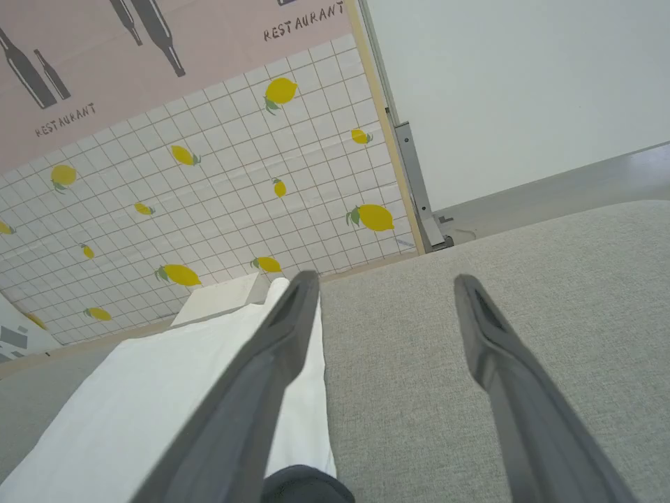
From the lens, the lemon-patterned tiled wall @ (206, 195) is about 926 mm away.
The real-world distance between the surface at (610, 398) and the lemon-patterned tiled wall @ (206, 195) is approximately 919 mm.
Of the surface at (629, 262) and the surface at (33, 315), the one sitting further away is the surface at (33, 315).
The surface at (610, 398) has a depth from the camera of 198 mm.
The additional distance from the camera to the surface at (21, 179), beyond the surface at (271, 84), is 174 mm.
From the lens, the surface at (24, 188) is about 955 mm away.
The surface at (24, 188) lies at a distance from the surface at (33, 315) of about 494 mm.
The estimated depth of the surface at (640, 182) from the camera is 932 mm.
